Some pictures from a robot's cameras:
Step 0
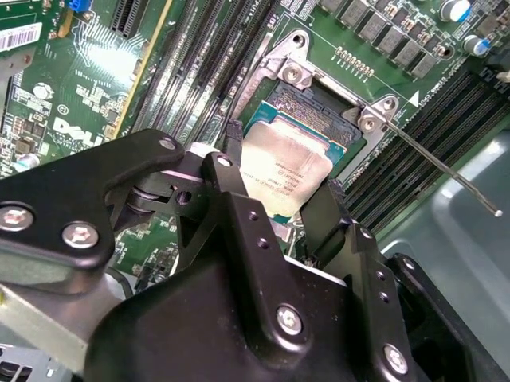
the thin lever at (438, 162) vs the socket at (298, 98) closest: the thin lever
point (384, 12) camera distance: 5.3 inches
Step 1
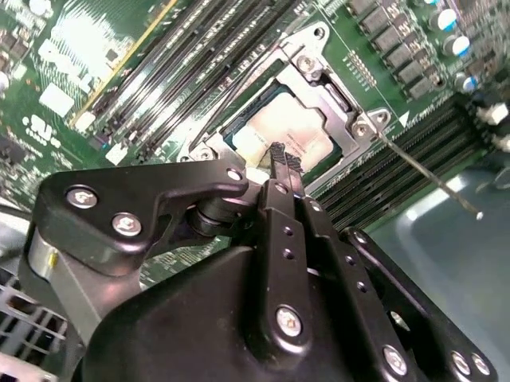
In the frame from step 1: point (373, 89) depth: 6.3 inches
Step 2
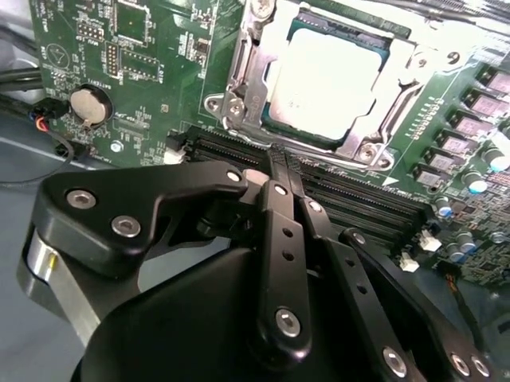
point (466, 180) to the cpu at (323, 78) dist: 3.6 inches
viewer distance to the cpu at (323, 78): 5.4 inches
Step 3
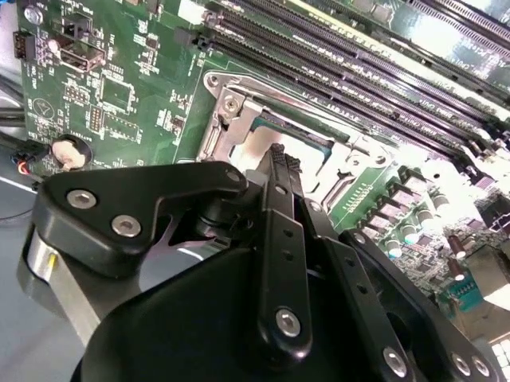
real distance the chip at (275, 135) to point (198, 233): 2.9 inches
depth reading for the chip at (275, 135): 6.2 inches
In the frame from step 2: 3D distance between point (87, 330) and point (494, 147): 7.0 inches
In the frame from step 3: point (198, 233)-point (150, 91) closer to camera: point (198, 233)
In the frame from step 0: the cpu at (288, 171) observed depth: 5.7 inches
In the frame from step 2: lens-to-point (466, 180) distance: 6.3 inches
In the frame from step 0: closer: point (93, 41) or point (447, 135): point (93, 41)
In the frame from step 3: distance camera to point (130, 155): 7.4 inches
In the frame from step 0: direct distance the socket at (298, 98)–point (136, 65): 3.1 inches
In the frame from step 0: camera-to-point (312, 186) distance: 5.9 inches
